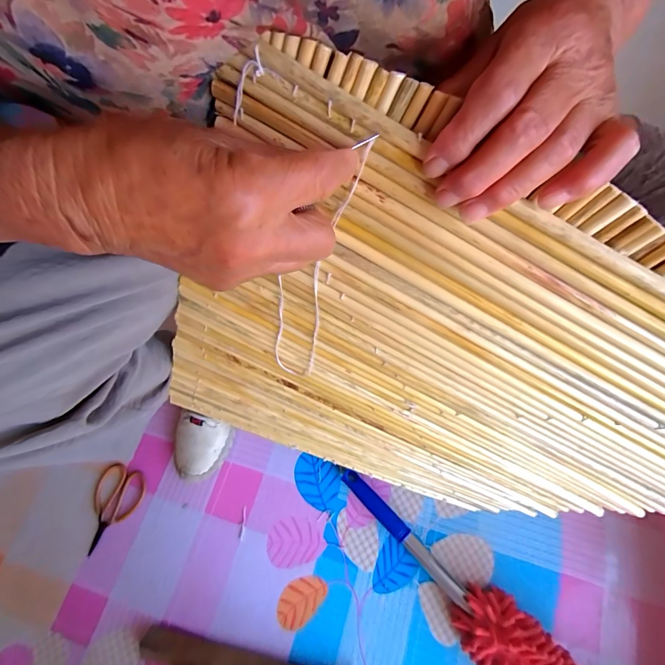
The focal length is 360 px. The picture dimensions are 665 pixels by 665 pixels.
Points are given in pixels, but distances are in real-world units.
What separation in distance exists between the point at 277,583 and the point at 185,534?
0.150 m

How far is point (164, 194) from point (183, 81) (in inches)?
3.19

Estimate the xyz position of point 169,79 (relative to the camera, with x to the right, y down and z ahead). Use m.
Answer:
(-0.080, -0.125, 0.175)

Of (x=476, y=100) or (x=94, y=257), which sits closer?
(x=476, y=100)

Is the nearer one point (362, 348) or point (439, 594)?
point (362, 348)

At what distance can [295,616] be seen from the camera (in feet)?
1.608

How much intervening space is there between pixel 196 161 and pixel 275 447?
50.0cm

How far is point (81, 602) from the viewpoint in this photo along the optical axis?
0.508 meters

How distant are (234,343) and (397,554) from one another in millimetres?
383

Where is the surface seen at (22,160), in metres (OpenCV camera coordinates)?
(-0.123, -0.068, 0.143)

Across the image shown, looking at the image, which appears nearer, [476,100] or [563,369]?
[476,100]

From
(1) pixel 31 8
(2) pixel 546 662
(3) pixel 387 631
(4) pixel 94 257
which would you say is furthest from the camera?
(3) pixel 387 631

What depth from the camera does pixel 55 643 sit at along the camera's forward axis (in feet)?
1.617

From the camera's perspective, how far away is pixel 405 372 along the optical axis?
12.07 inches

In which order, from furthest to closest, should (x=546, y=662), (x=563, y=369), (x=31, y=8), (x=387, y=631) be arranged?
(x=387, y=631), (x=546, y=662), (x=563, y=369), (x=31, y=8)

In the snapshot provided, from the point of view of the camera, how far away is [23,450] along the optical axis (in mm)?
265

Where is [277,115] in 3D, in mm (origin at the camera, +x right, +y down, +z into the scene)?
(-31, -122, 200)

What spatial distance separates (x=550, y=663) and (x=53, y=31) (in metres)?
0.669

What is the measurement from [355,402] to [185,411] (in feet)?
1.003

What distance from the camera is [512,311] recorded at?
224 mm

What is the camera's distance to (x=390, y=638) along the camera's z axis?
1.560ft

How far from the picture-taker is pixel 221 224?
0.144 m

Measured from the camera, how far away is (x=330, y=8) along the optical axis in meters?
0.167
